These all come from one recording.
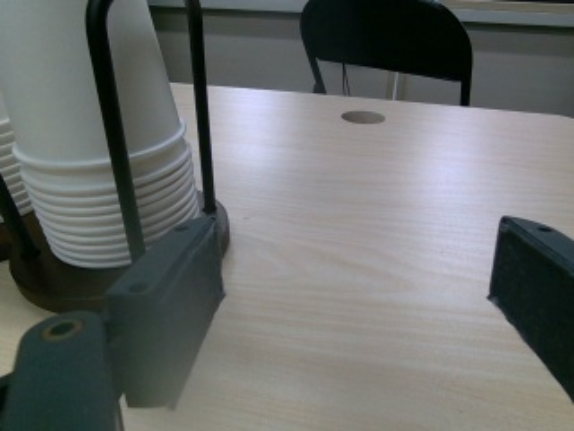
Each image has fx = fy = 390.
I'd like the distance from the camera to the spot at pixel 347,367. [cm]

15.6

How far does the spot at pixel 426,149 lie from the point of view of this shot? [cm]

35.1

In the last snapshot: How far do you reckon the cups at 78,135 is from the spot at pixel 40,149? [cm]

1.9

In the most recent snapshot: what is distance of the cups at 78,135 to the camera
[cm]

16.4

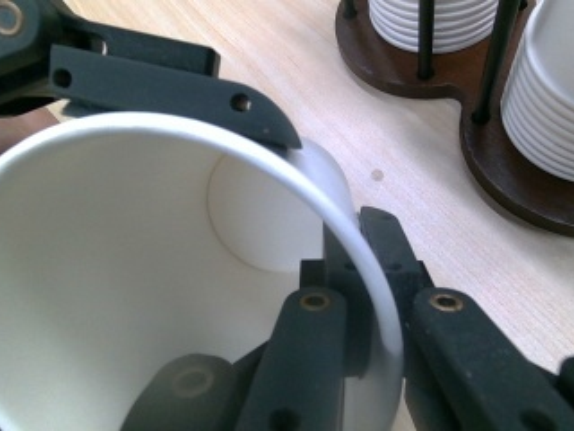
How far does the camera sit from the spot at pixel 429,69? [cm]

18.9

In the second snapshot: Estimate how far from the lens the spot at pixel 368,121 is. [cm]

20.8

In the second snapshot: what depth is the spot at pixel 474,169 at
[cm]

17.4

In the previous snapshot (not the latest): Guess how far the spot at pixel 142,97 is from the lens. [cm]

17.1

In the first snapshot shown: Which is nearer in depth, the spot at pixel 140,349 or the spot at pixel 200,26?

spot at pixel 140,349

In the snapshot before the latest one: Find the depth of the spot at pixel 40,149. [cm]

16.9

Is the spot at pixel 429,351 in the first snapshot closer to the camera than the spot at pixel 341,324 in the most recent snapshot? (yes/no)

No

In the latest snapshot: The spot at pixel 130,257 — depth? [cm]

11.9

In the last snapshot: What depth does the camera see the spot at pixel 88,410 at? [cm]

9.4

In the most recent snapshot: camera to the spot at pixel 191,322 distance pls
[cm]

13.9

